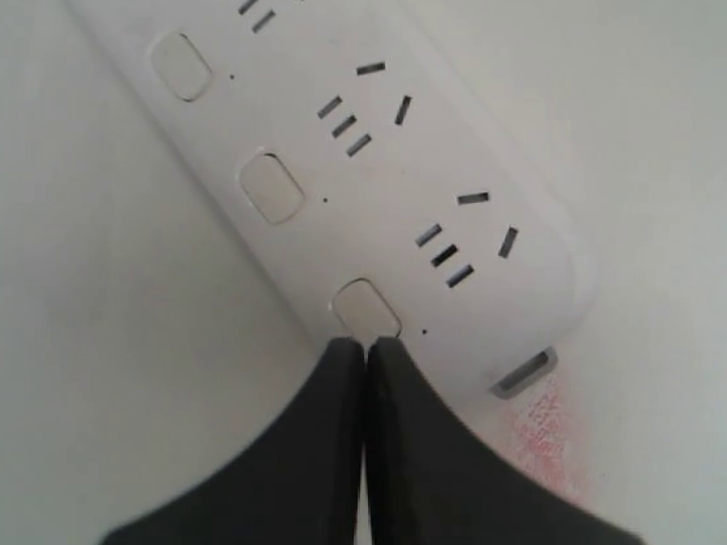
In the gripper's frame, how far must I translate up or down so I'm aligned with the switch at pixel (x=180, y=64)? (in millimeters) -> up 57 mm
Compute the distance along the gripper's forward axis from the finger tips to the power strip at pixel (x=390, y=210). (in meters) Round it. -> 0.05 m
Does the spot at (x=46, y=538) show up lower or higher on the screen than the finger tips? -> lower
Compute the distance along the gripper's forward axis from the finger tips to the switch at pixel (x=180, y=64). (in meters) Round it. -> 0.08 m
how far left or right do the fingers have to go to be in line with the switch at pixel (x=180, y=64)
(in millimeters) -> left 48 mm
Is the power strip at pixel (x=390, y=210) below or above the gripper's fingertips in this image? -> above
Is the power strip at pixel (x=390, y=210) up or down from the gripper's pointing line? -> up
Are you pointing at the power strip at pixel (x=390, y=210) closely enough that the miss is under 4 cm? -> yes
